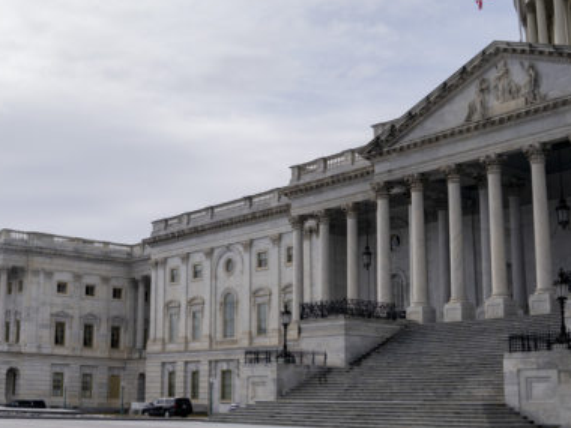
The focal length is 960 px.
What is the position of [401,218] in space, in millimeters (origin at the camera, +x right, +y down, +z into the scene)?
(7045, 263, 60312)

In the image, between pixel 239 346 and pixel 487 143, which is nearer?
pixel 487 143

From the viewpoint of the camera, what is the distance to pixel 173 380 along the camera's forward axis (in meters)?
79.5

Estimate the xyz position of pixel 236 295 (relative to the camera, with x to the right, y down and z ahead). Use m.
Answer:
(-3.87, 6.30, 74.78)

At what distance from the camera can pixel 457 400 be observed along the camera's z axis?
115ft

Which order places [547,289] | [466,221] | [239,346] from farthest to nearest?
1. [239,346]
2. [466,221]
3. [547,289]

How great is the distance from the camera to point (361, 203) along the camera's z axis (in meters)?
58.5

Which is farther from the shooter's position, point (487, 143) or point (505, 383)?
point (487, 143)

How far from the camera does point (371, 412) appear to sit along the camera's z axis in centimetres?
3683

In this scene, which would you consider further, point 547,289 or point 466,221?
point 466,221

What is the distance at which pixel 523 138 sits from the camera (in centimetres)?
4595

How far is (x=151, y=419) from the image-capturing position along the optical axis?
5233cm

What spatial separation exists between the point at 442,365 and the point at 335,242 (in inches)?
941

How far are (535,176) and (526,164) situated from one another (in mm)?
5378

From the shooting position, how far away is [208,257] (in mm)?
78015

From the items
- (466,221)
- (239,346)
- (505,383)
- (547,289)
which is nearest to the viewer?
(505,383)

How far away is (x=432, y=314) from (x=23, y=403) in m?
37.8

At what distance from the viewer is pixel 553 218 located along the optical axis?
176 feet

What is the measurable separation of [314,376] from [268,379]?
7.79 ft

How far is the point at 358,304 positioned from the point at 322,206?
11.6 meters

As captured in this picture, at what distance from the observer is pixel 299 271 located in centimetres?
6584

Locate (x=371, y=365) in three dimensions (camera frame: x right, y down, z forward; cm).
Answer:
(379, 680, 4400)

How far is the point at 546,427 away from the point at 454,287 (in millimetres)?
15624
